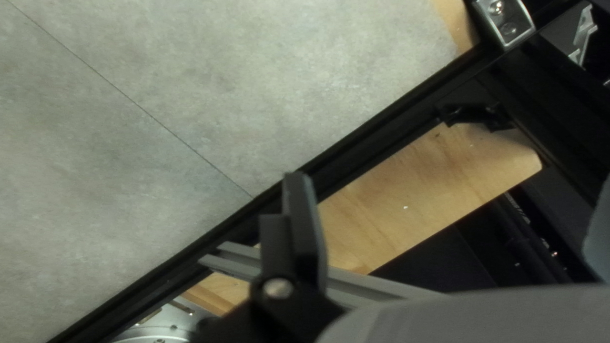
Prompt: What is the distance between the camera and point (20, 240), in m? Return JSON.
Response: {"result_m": 0.32}

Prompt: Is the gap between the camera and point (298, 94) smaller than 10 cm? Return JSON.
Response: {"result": false}

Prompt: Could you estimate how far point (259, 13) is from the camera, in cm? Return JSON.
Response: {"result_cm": 26}

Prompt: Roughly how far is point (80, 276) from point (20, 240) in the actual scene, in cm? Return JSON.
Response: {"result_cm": 5}

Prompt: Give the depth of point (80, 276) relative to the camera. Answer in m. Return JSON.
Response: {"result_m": 0.35}

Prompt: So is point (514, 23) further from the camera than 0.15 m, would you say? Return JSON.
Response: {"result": true}

